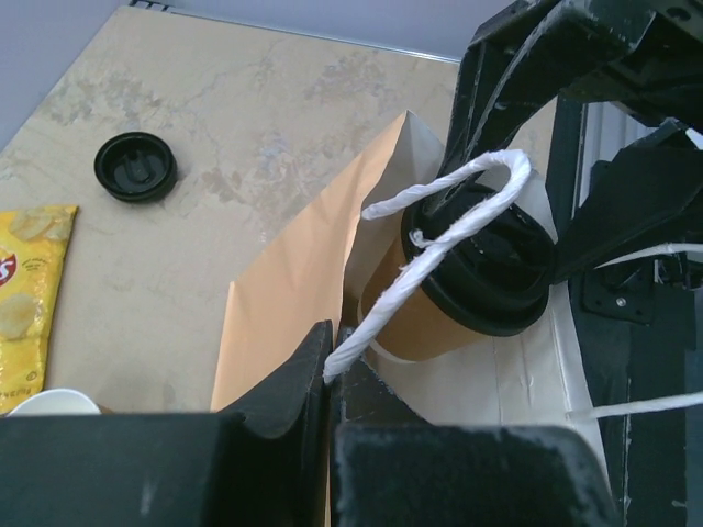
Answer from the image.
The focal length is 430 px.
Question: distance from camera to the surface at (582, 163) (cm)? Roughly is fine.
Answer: It's roughly 53 cm from the lens.

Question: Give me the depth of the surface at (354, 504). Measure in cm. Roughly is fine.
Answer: Approximately 3 cm.

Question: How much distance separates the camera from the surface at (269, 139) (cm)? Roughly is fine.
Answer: 56 cm.

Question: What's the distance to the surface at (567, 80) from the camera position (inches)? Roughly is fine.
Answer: The camera is 5 in from the surface at (567, 80).

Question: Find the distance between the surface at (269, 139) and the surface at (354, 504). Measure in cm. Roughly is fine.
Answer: The distance is about 58 cm.

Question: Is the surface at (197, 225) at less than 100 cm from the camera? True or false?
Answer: True

